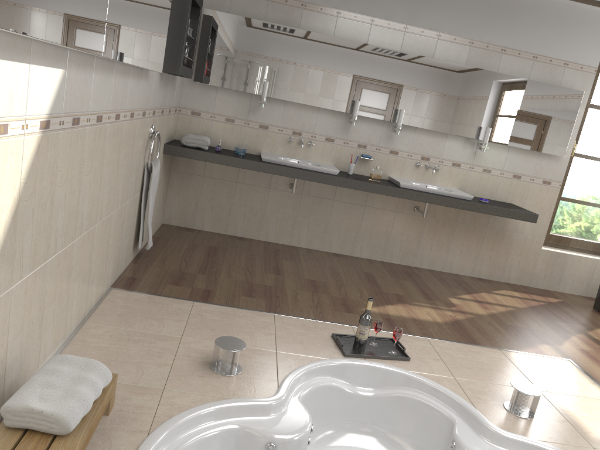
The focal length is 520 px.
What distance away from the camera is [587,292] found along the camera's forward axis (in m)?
5.24

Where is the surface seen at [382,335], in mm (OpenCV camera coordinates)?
(518, 690, 3244)

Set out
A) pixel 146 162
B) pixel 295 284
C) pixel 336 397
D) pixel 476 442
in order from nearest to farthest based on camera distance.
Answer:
pixel 476 442
pixel 336 397
pixel 146 162
pixel 295 284

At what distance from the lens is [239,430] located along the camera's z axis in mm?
2147

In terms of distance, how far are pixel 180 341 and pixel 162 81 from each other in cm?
188

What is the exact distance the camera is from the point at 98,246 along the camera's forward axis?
2.71 m

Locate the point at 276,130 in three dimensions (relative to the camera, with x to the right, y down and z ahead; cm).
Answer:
(-21, -84, 465)

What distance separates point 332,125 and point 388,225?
1090mm

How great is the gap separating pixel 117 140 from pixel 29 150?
1.07m

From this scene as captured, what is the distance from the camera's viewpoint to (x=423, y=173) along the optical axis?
483cm

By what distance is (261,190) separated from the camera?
477 cm

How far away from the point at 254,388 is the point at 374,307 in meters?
1.55

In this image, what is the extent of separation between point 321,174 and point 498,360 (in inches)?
76.7

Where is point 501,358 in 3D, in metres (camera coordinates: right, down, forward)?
(1.26, 0.84, 3.25)

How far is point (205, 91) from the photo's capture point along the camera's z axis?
4.53m

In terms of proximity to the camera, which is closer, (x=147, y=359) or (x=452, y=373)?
(x=147, y=359)

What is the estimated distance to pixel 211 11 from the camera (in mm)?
4308

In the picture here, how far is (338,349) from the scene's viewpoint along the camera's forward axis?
9.60 feet

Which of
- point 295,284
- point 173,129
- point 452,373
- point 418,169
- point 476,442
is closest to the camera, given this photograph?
point 476,442

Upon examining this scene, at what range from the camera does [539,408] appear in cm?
271

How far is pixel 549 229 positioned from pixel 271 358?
3746 mm

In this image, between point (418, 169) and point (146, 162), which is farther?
point (418, 169)

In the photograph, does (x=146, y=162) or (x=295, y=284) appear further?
(x=295, y=284)
